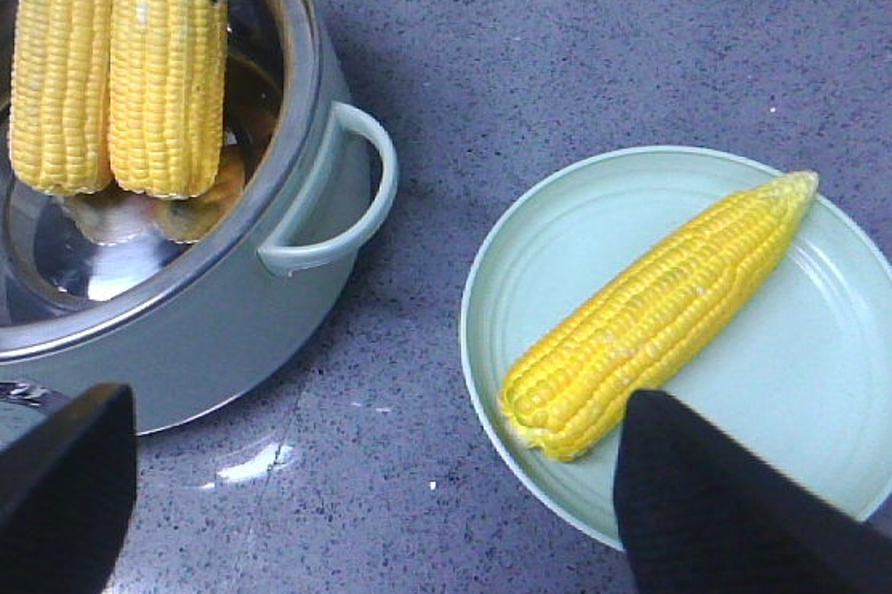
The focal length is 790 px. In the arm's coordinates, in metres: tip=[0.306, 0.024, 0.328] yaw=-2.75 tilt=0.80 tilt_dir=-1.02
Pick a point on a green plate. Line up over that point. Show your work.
Green plate: pixel (795, 380)
Spot straight below the gripper: (466, 552)
Offset right in the image ≈ 0.152 m
Offset up in the image ≈ 0.074 m
Image right, in the arm's axes = (cos(yaw), sin(yaw)) = (cos(-2.75), sin(-2.75)) = (-0.924, -0.382)
Image up, in the arm's axes = (-sin(yaw), cos(yaw)) = (0.382, -0.924)
Move = offset right × image right + offset up × image up = 0.152 × (-0.924, -0.382) + 0.074 × (0.382, -0.924) = (-0.112, -0.126) m
New position = tip + move = (0.306, 0.024) + (-0.112, -0.126) = (0.194, -0.102) m
Distance to move = √((-0.112)² + (-0.126)²) = 0.169 m
Lined up before the move (within 0.02 m)? 0.169 ≥ 0.02, so no
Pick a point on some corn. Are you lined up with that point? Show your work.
Corn: pixel (663, 308)
Spot straight below the gripper: (466, 552)
Offset right in the image ≈ 0.090 m
Offset up in the image ≈ 0.095 m
Image right, in the arm's axes = (cos(yaw), sin(yaw)) = (cos(-2.75), sin(-2.75)) = (-0.924, -0.382)
Image up, in the arm's axes = (-sin(yaw), cos(yaw)) = (0.382, -0.924)
Move = offset right × image right + offset up × image up = 0.090 × (-0.924, -0.382) + 0.095 × (0.382, -0.924) = (-0.047, -0.122) m
New position = tip + move = (0.306, 0.024) + (-0.047, -0.122) = (0.259, -0.098) m
Distance to move = √((-0.047)² + (-0.122)²) = 0.131 m
Lined up (within 0.02 m)? 0.131 ≥ 0.02, so no
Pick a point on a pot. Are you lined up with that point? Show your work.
Pot: pixel (20, 297)
Spot straight below the gripper: (466, 552)
Offset right in the image ≈ -0.214 m
Offset up in the image ≈ 0.116 m
Image right, in the arm's axes = (cos(yaw), sin(yaw)) = (cos(-2.75), sin(-2.75)) = (-0.924, -0.382)
Image up, in the arm's axes = (-sin(yaw), cos(yaw)) = (0.382, -0.924)
Move = offset right × image right + offset up × image up = -0.214 × (-0.924, -0.382) + 0.116 × (0.382, -0.924) = (0.242, -0.025) m
New position = tip + move = (0.306, 0.024) + (0.242, -0.025) = (0.548, -0.001) m
Distance to move = √(0.242² + (-0.025)²) = 0.243 m
Lined up (within 0.02 m)? 0.243 ≥ 0.02, so no
